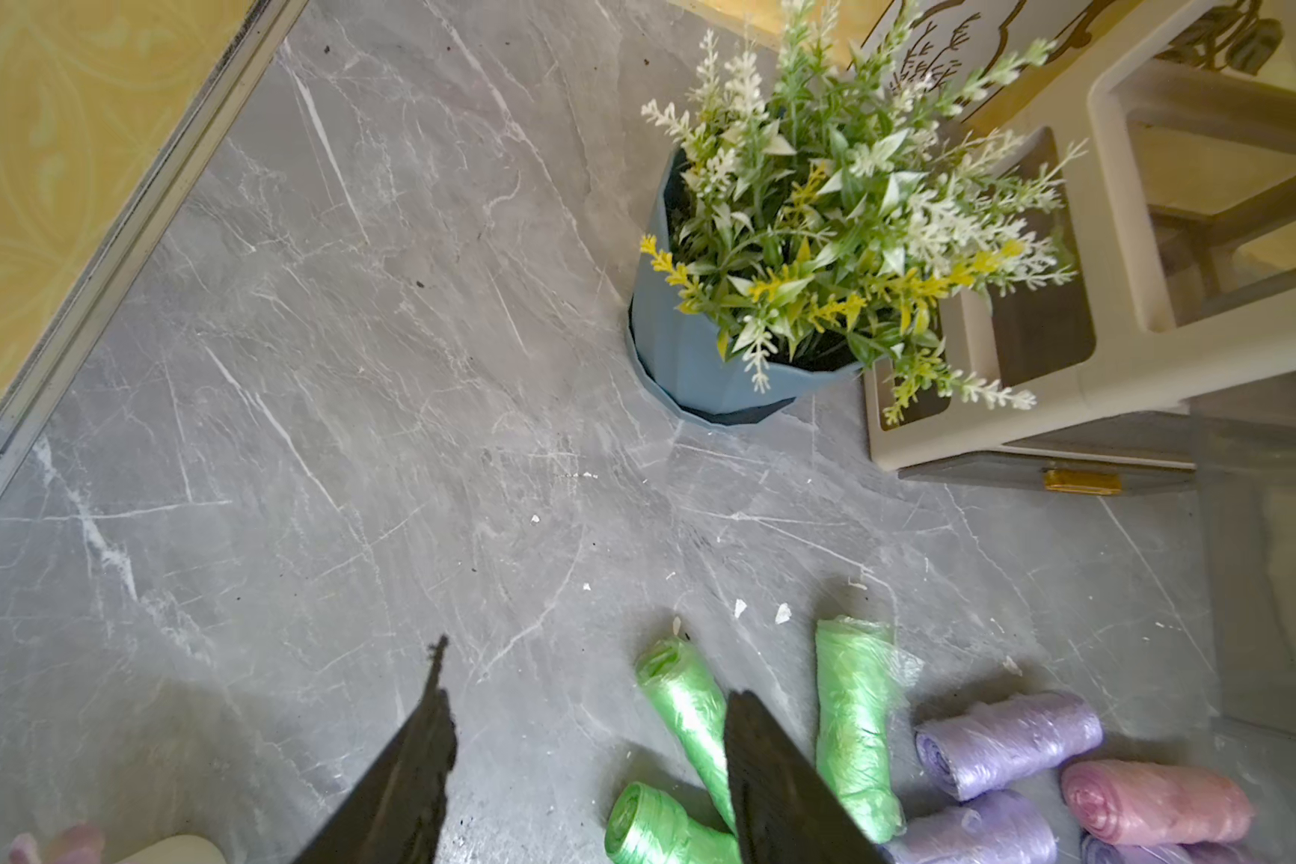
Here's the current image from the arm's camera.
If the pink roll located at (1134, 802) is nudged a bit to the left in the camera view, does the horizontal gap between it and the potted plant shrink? yes
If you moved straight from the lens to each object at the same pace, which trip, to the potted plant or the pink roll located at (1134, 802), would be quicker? the potted plant
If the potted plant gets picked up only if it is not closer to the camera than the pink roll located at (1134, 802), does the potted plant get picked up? no
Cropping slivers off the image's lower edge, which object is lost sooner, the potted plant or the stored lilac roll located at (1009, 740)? the stored lilac roll
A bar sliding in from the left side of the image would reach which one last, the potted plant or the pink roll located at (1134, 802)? the pink roll
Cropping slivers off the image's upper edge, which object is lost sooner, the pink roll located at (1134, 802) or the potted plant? the potted plant
